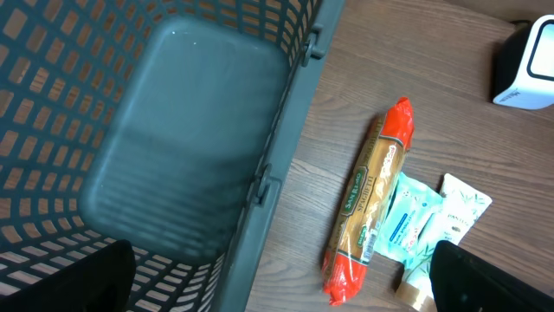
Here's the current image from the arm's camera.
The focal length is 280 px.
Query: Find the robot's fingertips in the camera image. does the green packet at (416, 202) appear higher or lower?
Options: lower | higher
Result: higher
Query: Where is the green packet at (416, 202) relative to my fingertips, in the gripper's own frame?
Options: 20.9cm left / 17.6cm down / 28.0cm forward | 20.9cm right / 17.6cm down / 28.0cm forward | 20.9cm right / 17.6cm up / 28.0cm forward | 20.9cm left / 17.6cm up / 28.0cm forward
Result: 20.9cm right / 17.6cm down / 28.0cm forward
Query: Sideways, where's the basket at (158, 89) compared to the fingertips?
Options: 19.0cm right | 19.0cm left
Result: 19.0cm left
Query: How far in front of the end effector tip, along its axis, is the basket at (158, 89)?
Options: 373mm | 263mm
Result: 373mm
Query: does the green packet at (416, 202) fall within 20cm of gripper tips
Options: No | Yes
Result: No
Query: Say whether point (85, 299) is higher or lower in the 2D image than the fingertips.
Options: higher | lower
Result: lower
